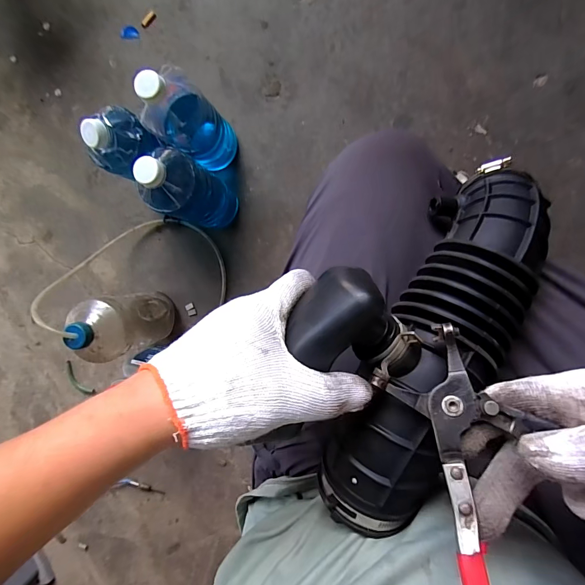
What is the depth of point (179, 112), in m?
0.56
